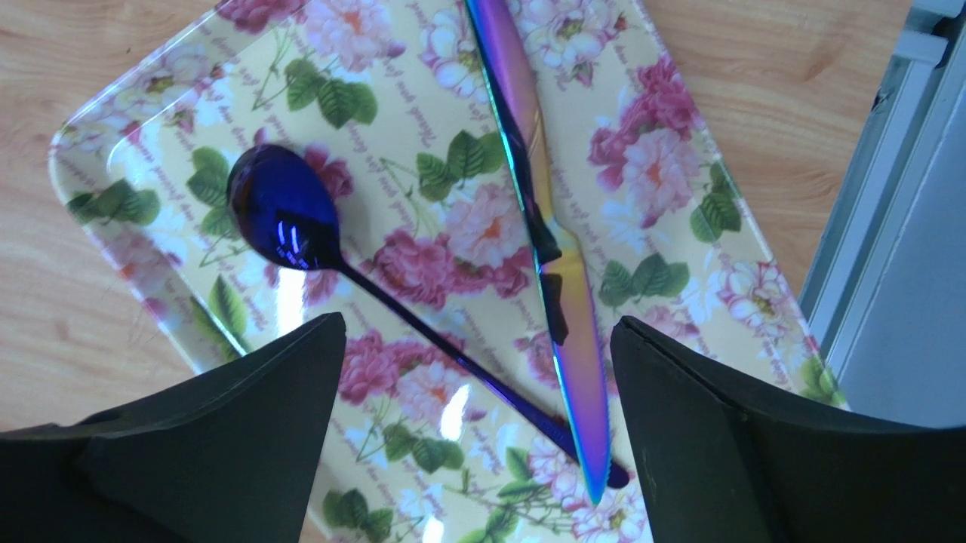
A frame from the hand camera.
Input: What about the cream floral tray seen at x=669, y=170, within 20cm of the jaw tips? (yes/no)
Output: yes
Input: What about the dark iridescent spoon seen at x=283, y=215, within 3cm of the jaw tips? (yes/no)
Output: no
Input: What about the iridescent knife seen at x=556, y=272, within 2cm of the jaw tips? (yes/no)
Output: no
